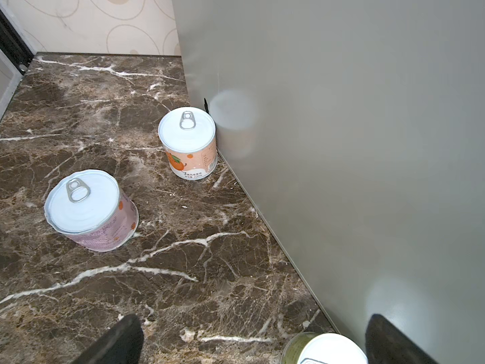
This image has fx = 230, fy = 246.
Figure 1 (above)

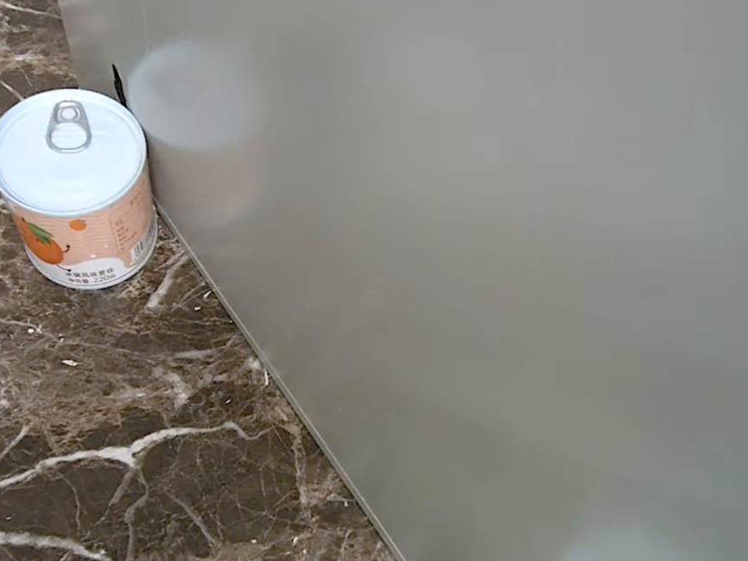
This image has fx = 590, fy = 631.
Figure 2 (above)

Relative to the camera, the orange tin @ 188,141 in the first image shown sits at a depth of 29.7 centimeters.
